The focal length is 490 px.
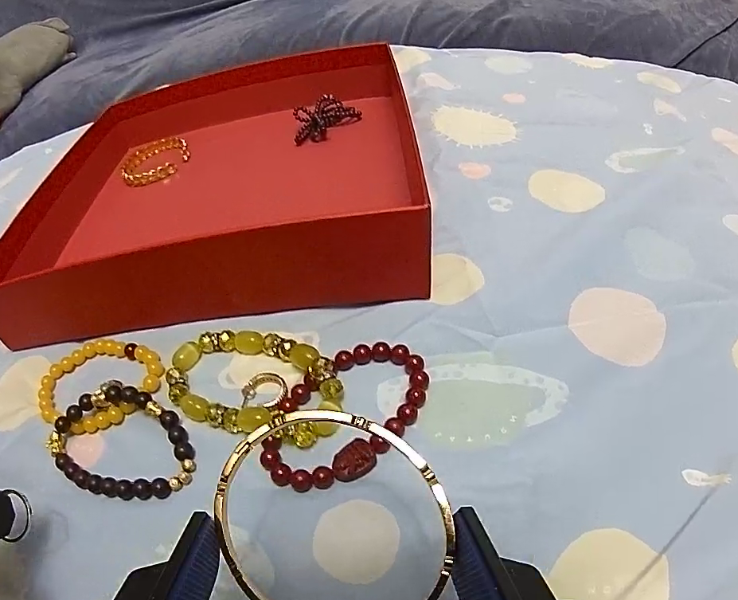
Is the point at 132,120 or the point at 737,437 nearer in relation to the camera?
the point at 737,437

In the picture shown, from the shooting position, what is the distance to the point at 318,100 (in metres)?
0.384

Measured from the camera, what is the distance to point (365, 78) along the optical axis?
373 millimetres

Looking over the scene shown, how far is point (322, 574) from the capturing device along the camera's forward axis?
0.142 meters

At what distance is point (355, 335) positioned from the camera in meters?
0.210

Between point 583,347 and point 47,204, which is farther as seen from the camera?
point 47,204

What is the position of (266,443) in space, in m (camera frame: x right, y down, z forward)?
(-0.038, 0.053, 0.176)

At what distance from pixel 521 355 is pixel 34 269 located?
0.941 ft

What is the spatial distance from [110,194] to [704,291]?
0.399 meters

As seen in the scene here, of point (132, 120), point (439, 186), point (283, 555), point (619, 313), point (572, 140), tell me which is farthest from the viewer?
point (132, 120)

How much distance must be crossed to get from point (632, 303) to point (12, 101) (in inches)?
48.79

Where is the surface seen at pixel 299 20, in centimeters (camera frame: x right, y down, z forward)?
(-11.8, -54.4, 83.4)

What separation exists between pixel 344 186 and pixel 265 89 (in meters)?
0.151

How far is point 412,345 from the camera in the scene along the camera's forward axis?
20.4 cm

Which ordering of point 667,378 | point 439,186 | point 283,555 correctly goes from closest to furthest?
point 283,555 < point 667,378 < point 439,186

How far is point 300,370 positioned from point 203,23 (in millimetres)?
1047

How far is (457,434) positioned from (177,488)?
108 millimetres

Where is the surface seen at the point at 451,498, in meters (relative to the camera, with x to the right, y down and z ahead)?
(0.029, 0.066, 0.156)

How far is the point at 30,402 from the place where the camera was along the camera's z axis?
0.208 meters

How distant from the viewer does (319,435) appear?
179 millimetres

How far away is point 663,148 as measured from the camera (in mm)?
308

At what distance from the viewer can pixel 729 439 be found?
0.508 feet
